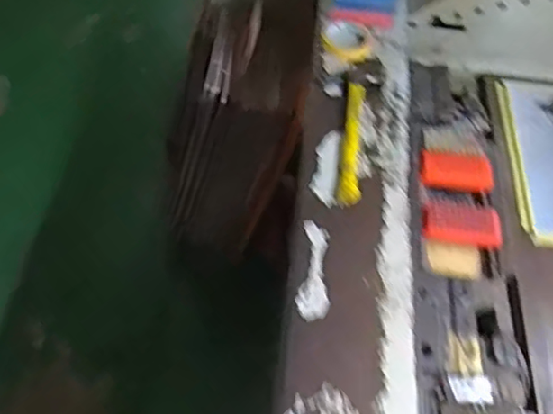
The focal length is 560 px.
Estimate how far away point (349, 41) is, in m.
1.008
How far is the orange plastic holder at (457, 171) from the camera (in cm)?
93.8
